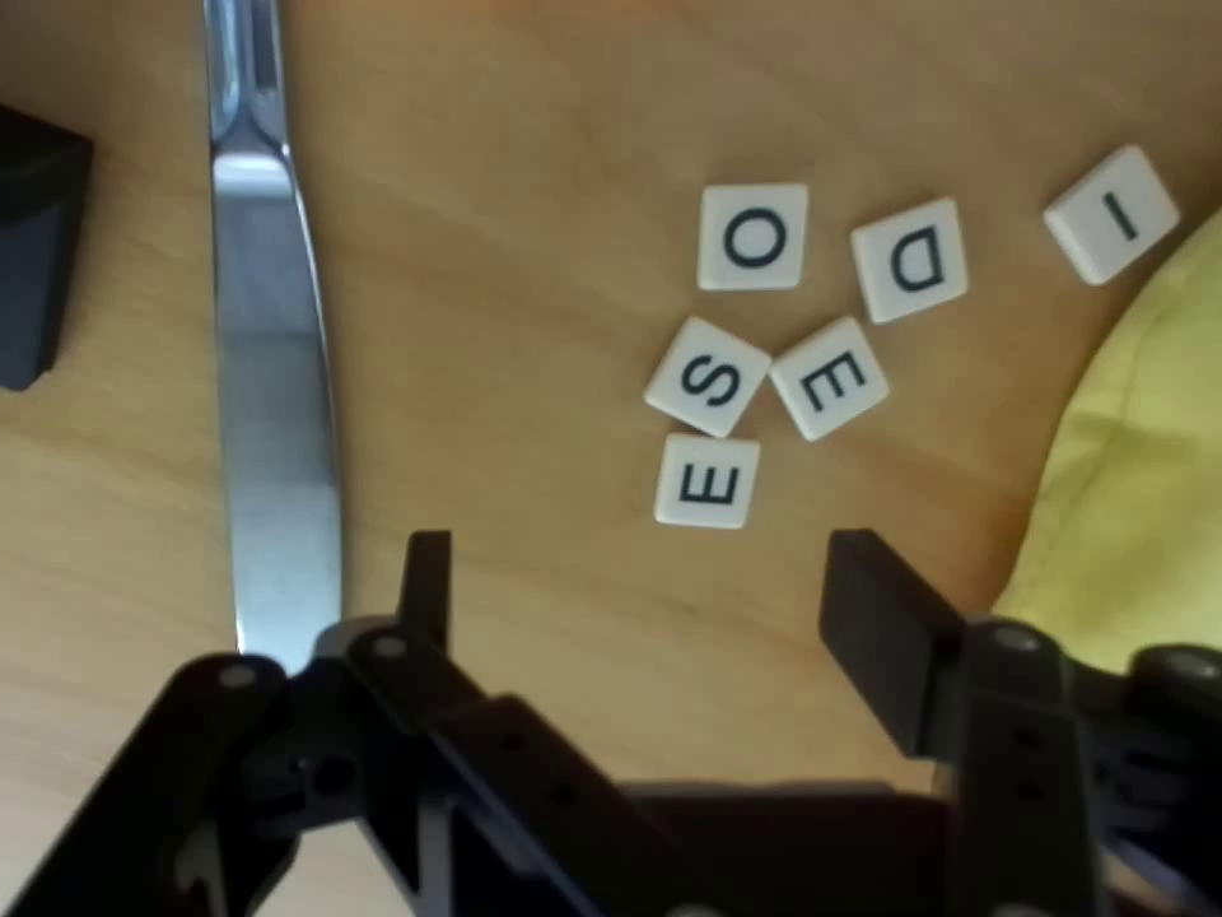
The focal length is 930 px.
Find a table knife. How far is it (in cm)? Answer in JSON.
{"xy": [278, 419], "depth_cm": 17.5}
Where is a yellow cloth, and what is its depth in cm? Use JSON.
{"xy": [1183, 471], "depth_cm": 17.1}
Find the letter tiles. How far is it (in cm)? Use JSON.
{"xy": [707, 380], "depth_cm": 17.9}
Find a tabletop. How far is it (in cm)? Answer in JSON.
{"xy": [481, 319], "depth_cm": 17.4}
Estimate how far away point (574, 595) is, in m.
0.196
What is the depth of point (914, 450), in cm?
18.9
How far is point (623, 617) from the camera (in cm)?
19.9
